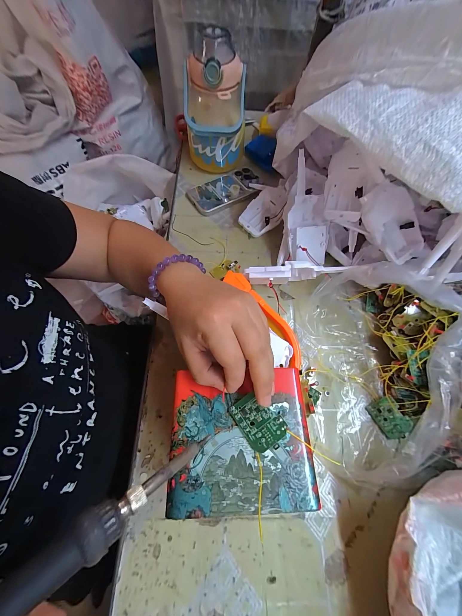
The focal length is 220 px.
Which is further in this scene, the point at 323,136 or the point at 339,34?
the point at 323,136

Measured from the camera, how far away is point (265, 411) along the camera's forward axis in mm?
184

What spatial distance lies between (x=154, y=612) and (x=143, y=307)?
371mm

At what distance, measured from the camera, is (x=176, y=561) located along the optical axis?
217mm

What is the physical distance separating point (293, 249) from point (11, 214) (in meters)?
0.34

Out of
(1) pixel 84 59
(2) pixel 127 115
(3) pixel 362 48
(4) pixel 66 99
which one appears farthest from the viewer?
(2) pixel 127 115

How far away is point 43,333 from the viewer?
209 millimetres

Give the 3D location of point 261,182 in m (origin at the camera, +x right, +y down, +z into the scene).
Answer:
(0.059, -0.239, 0.421)

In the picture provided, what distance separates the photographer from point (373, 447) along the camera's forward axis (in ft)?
0.88

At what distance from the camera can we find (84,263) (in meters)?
0.30

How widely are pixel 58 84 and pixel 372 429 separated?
97.3 centimetres

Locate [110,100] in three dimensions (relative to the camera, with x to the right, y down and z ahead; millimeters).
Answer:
(-350, -604, 643)

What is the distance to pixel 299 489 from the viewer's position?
0.17 meters

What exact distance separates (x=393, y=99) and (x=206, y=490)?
0.38 metres

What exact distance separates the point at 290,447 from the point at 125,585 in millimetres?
208

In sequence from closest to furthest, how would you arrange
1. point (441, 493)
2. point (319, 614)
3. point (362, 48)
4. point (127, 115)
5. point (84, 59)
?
1. point (441, 493)
2. point (319, 614)
3. point (362, 48)
4. point (84, 59)
5. point (127, 115)

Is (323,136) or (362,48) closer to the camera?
(362,48)

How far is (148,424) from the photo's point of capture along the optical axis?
26.6 centimetres

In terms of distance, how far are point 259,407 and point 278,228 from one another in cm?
31.1

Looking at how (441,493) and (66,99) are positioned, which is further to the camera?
(66,99)

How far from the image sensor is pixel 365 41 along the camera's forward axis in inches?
9.19

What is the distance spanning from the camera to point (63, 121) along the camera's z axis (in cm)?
57.7

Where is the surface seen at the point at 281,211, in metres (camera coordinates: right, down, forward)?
(0.086, -0.165, 0.378)
